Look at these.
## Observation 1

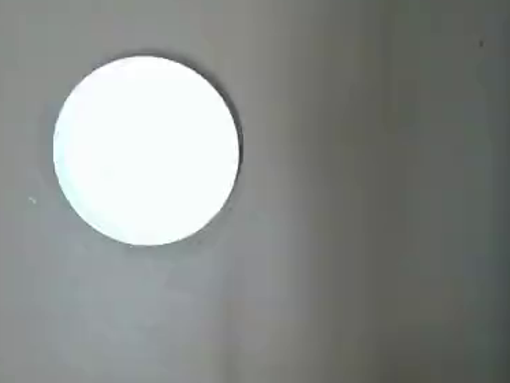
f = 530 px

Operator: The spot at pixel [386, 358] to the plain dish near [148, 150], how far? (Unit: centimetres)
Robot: 33 centimeters
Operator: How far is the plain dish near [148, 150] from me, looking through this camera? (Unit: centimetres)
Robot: 53 centimeters
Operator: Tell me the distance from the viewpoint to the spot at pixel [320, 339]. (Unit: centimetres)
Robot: 57 centimeters
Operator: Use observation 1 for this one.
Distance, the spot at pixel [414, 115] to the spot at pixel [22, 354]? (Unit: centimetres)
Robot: 48 centimeters
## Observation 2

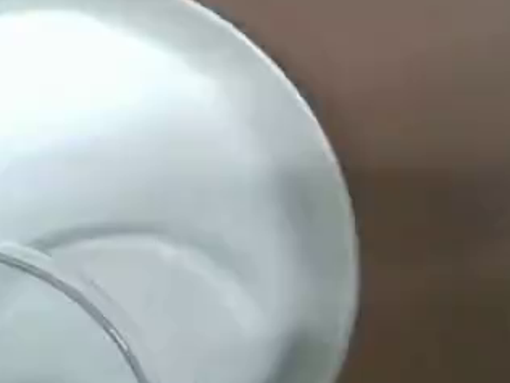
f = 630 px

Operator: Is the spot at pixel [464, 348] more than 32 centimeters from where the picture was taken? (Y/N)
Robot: N
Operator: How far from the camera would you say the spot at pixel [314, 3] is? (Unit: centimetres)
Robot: 20 centimeters
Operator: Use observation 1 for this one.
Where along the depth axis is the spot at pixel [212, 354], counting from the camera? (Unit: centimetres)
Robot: 56 centimeters
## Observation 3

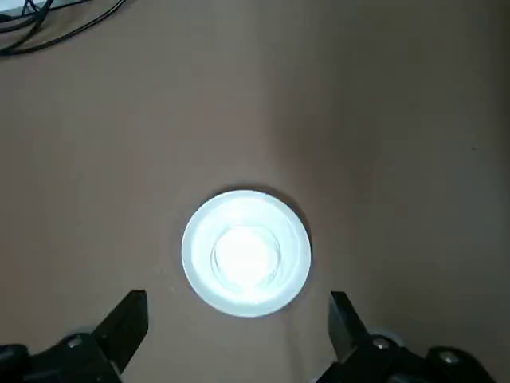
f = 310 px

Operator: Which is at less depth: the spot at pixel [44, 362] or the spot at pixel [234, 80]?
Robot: The spot at pixel [44, 362]
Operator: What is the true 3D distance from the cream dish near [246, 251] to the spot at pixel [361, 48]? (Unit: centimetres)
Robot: 32 centimeters
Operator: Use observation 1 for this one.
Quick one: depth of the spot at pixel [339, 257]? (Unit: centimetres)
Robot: 56 centimeters
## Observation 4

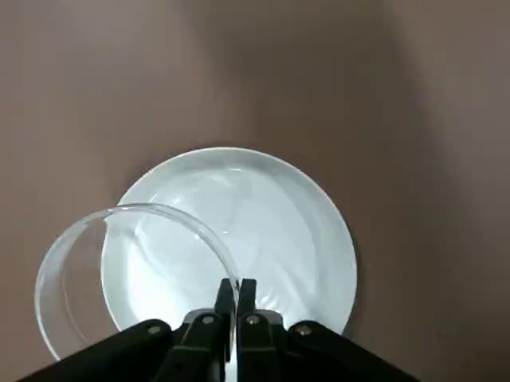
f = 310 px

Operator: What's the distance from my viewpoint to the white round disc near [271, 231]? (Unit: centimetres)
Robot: 23 centimeters
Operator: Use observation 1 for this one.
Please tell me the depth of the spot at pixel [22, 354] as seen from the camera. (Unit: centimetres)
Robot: 55 centimeters
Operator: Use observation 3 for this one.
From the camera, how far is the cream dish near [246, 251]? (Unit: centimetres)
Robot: 45 centimeters
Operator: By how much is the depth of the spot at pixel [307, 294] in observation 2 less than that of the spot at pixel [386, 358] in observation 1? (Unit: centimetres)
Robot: 37 centimeters
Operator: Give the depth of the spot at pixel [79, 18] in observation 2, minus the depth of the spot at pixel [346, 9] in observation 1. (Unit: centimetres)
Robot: -34 centimeters
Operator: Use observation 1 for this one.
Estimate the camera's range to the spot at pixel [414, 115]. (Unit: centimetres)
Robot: 54 centimeters
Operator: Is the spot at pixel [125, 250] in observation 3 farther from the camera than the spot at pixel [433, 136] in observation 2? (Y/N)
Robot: Y
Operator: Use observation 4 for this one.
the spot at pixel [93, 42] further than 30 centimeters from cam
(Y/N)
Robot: N
